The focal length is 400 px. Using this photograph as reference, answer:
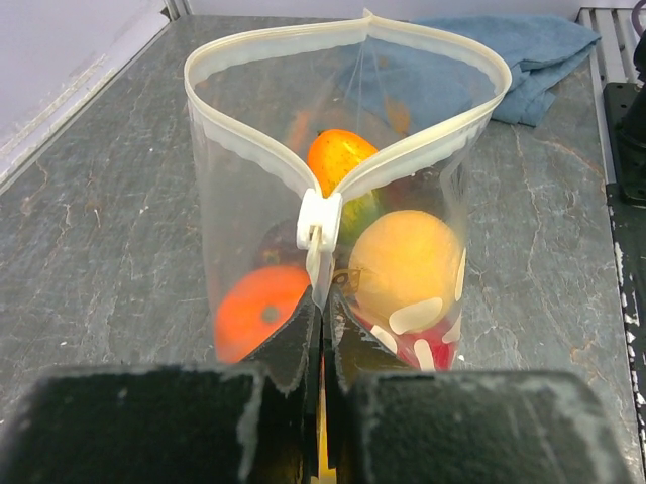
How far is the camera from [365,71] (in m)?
0.246

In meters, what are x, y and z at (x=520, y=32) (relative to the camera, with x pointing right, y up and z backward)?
(0.279, 0.305, -0.569)

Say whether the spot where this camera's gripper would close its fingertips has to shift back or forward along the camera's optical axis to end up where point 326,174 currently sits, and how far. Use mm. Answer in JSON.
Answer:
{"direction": "forward", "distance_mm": 99}

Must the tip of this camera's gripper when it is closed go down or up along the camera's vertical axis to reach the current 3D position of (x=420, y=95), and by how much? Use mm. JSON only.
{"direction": "up", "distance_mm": 109}

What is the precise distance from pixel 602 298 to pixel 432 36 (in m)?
0.269

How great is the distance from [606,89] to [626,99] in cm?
2.8

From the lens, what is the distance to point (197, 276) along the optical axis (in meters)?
0.393

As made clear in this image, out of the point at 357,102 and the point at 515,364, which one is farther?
the point at 515,364

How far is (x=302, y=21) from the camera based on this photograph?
69.7cm

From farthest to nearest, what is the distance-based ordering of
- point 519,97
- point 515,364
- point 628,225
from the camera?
point 519,97, point 628,225, point 515,364

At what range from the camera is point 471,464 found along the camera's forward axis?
29mm

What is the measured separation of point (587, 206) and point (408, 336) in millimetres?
306

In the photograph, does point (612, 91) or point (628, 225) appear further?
point (612, 91)

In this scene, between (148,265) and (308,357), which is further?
(148,265)

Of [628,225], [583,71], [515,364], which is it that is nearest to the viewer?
[515,364]

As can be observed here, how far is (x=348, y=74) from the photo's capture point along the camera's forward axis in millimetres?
247

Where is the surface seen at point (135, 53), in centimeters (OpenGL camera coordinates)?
(-34.1, 33.0, -68.6)

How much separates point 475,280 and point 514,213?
9.3 centimetres

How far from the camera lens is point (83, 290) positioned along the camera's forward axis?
39.6 cm

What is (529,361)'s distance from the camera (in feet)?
1.022

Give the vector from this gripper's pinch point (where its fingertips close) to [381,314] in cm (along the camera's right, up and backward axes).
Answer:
(2.8, -1.7, -4.9)

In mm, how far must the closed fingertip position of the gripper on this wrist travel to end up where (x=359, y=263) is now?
56

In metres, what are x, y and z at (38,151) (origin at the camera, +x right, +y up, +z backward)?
(-0.406, 0.125, -0.544)

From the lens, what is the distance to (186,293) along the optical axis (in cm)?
38.2

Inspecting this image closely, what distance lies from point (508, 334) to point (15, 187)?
0.602 meters

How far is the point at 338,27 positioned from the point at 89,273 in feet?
1.161

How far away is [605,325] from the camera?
1.056 ft
